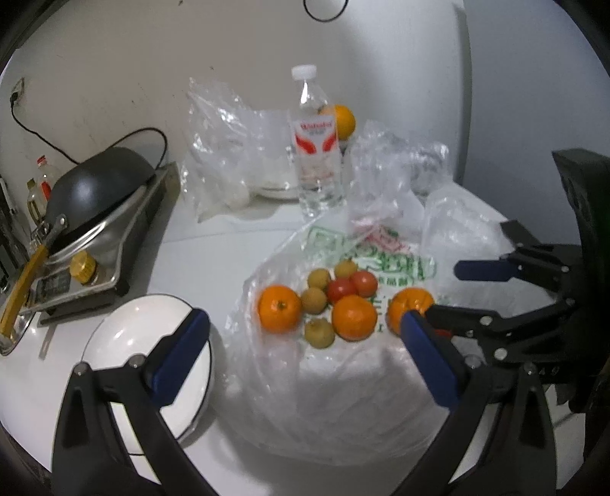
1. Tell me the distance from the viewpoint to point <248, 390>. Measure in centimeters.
16.3 cm
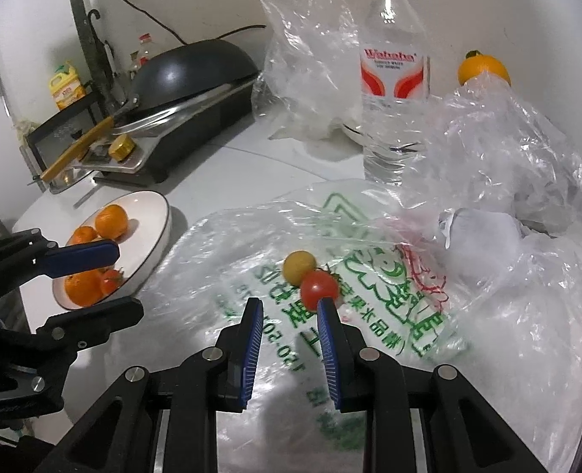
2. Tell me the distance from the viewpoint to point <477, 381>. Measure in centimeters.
11.7 cm
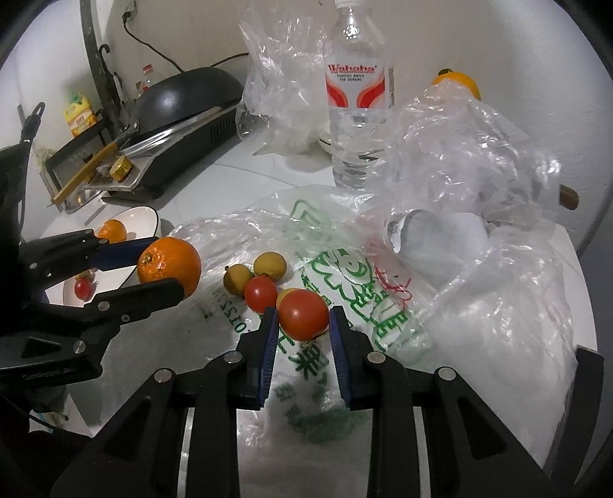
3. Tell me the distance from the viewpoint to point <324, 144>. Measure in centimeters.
31.3 cm
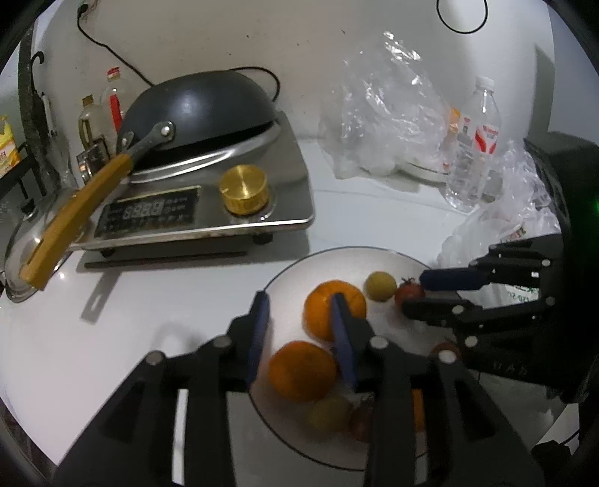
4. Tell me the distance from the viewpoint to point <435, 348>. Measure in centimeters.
13.2 cm
